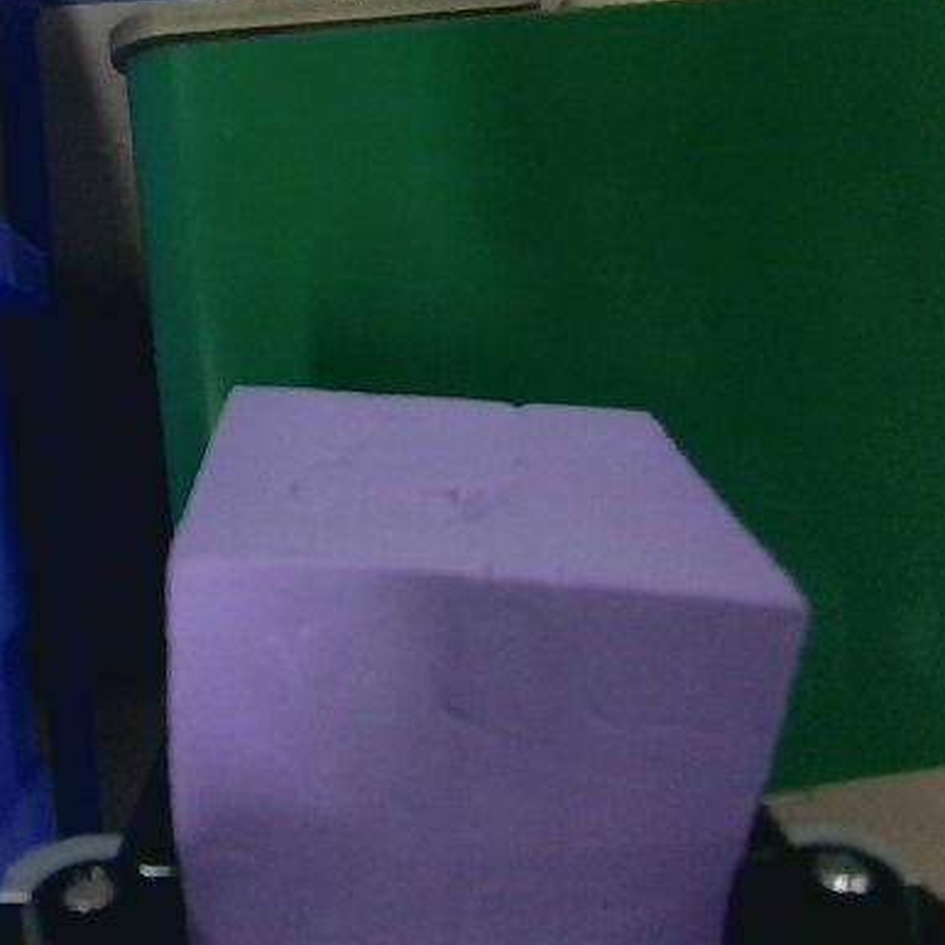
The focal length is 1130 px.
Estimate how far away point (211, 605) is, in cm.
10.6
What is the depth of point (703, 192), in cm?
21.2
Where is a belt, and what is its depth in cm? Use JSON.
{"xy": [649, 260], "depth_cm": 21.1}
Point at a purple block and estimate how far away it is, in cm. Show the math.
Position in the image: (468, 676)
Endpoints: (167, 665), (796, 665)
Size in pixels = 796 − 167 = 629 px
True size ≈ 5.9 cm
Depth = focal length × true size / size in pixels = 1130 × 5.9 / 629 = 10.6 cm
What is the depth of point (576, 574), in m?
0.105
